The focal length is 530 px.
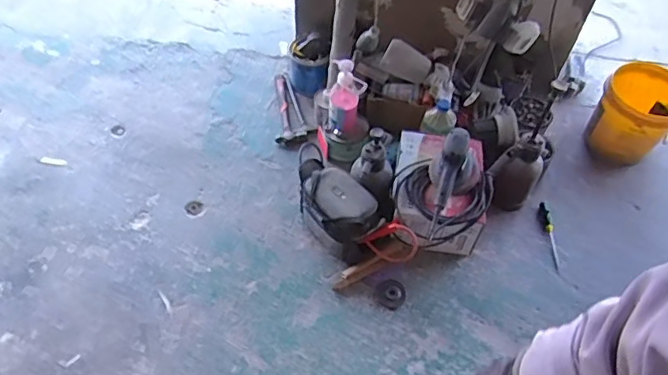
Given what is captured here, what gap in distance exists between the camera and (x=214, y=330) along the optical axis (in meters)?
1.446

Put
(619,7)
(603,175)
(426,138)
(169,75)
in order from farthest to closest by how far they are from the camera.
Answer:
(619,7), (169,75), (603,175), (426,138)

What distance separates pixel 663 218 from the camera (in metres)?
1.678

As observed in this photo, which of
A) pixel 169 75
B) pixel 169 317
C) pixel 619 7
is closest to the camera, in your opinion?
pixel 169 317

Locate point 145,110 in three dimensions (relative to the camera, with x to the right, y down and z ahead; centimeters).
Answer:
(-69.3, -28.4, 194.2)

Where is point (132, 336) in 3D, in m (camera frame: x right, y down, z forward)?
(-0.544, 0.404, 1.427)

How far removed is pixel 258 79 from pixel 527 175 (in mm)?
1046

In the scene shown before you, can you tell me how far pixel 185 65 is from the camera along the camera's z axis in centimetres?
208.2

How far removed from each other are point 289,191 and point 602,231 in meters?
0.994

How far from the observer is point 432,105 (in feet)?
5.431

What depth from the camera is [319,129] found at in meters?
1.771

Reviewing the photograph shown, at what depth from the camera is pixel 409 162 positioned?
5.200ft

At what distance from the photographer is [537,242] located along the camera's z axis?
1623mm

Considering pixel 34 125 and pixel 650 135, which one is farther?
pixel 34 125

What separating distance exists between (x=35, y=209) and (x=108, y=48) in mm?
786

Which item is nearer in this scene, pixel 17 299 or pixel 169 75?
pixel 17 299

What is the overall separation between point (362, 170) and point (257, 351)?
0.564m

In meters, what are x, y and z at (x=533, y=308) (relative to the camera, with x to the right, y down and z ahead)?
(0.567, 0.345, 1.503)

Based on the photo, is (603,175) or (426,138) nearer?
(426,138)

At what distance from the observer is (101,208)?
167.4 centimetres

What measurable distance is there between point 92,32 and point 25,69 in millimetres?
296

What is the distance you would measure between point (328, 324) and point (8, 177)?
46.49 inches

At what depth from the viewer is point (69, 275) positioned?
1537 mm
